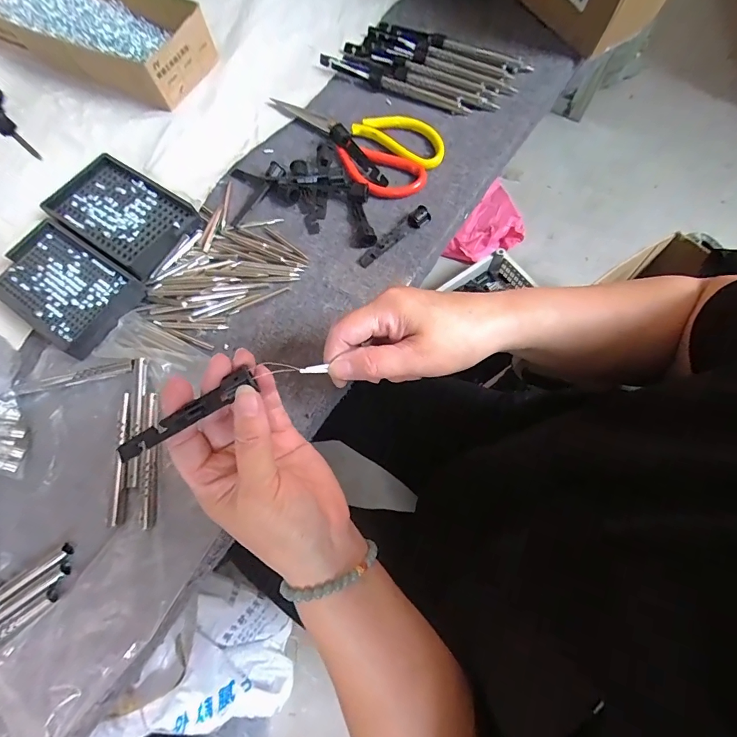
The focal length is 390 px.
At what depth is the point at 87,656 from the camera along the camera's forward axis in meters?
0.277

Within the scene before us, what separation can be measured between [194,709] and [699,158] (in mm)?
1799

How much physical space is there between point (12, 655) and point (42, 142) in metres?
0.514

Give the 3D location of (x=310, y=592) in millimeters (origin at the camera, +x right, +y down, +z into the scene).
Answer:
(-32, 124, 218)

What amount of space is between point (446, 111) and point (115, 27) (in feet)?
1.383

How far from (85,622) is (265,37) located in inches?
25.47

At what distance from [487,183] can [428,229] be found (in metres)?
0.092

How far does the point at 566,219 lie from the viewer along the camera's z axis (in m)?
1.149

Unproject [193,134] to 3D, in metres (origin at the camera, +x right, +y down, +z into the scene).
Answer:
(-0.205, -0.275, 0.461)

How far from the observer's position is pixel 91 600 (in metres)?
0.293

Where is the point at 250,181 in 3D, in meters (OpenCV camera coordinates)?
(-0.130, -0.207, 0.433)

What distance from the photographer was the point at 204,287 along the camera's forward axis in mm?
380

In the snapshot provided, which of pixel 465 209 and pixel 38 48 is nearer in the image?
pixel 465 209

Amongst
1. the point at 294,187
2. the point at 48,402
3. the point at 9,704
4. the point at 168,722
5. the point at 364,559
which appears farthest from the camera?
the point at 168,722

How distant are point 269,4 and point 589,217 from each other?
999 millimetres

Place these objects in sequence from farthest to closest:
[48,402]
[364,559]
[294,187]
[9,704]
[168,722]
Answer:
[168,722], [294,187], [48,402], [9,704], [364,559]

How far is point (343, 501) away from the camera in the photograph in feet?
0.802

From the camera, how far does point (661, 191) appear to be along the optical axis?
1150 mm

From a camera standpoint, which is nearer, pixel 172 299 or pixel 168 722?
pixel 172 299

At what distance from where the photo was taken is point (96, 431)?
0.344 m

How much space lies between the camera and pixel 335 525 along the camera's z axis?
0.230m

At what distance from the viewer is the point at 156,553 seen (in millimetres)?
310

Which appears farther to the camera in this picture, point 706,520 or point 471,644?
point 471,644
